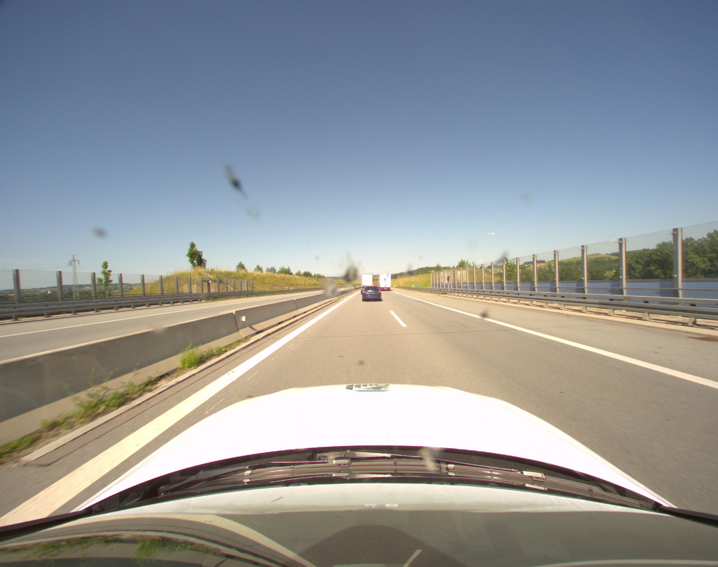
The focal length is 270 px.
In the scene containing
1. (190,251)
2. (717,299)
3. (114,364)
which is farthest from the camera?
(190,251)

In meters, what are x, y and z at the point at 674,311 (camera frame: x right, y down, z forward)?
(9.67, 0.90, 8.36)

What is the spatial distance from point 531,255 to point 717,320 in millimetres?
9839

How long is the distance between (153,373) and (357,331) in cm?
555

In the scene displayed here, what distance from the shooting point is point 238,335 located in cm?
710

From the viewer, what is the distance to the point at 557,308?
13.8 metres

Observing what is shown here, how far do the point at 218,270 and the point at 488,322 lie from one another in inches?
1837

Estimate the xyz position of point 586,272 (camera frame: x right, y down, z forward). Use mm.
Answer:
(11095, -446, 13393)

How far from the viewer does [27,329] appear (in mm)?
11618

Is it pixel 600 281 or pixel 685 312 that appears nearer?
pixel 685 312

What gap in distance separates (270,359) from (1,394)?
3393mm

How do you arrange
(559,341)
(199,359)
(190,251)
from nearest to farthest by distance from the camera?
(199,359), (559,341), (190,251)

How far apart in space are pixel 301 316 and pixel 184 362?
7.52 meters

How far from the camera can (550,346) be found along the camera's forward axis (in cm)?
637

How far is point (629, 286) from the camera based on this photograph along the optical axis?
445 inches

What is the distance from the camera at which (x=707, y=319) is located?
28.0ft

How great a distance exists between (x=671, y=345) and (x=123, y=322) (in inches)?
806

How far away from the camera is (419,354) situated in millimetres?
5789

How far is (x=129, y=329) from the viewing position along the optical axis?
440 inches

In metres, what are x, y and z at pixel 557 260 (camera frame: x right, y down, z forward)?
(11.08, -1.19, 15.37)

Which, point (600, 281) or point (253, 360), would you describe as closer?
point (253, 360)

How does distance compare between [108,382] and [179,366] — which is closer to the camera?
[108,382]

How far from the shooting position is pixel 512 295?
1787 centimetres
